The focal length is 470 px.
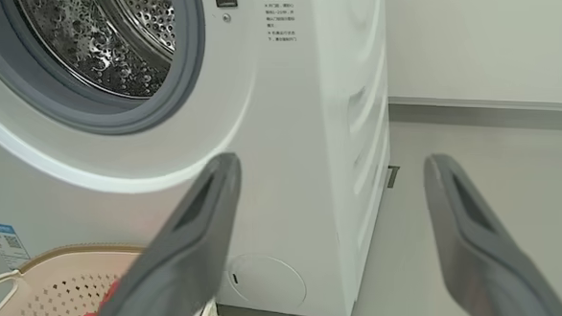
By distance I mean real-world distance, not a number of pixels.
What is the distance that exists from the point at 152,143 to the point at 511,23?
2.608 feet

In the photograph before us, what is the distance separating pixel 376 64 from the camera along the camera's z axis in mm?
806

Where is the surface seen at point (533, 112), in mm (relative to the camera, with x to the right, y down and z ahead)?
(647, -119, 1168)

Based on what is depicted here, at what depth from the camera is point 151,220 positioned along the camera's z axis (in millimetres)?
658

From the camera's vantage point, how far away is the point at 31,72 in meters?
0.65

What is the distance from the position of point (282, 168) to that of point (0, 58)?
395 mm

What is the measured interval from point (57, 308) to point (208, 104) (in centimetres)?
40.4

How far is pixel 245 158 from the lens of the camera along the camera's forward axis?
552 mm

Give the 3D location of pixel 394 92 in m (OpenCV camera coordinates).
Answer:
(0.274, -0.163, 1.136)

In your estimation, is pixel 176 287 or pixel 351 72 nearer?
pixel 176 287

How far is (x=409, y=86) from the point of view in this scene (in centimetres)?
111.5

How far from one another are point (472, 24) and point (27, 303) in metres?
0.97

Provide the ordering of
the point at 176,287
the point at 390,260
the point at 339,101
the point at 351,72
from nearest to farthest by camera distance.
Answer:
1. the point at 176,287
2. the point at 339,101
3. the point at 351,72
4. the point at 390,260

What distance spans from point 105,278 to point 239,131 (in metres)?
0.34

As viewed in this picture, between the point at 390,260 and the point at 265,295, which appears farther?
the point at 390,260

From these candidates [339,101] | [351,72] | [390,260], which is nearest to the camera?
[339,101]

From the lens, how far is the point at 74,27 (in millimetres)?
687

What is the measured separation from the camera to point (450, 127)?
116.0 centimetres

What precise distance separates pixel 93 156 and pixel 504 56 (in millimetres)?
858

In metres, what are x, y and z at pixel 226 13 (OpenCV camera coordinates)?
(-0.057, -0.150, 0.490)

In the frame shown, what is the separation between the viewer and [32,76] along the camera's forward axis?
0.65m

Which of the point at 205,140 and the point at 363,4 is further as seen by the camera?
the point at 363,4

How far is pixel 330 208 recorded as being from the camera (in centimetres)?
56.0
